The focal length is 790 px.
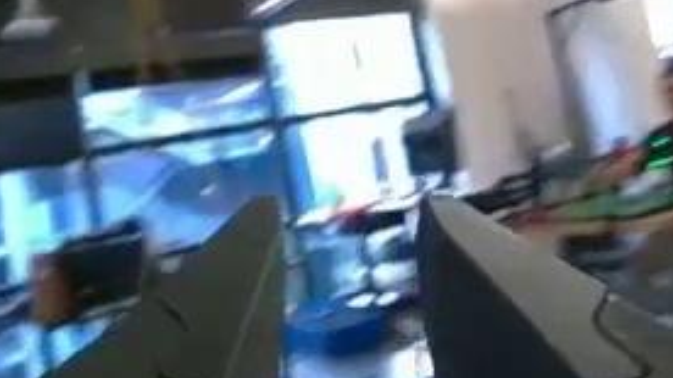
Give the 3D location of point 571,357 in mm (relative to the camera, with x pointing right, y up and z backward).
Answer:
(19, -14, -67)

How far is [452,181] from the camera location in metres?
4.553

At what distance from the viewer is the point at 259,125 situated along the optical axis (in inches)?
187.14

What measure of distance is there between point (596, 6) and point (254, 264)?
5.002 m

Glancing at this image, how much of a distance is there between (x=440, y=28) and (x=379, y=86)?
1.749 feet

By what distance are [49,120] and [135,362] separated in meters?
4.567

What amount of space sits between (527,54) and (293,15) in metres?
1.475

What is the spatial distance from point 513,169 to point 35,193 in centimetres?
274.8

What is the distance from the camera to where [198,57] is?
4684 millimetres

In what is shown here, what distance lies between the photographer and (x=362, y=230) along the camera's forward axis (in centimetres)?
480.6

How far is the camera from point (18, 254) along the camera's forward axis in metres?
4.123

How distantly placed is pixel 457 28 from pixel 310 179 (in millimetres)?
1287

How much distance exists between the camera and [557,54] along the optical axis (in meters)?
4.922

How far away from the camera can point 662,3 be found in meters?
4.687

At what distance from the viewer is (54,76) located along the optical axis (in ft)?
14.329

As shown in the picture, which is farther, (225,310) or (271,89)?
(271,89)

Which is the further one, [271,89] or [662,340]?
[271,89]

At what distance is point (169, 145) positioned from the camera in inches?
179.74

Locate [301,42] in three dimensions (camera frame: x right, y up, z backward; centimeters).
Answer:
(-22.8, 92.2, -488.1)

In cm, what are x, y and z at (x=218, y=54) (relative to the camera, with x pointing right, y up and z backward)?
(-72.5, 82.0, -471.6)
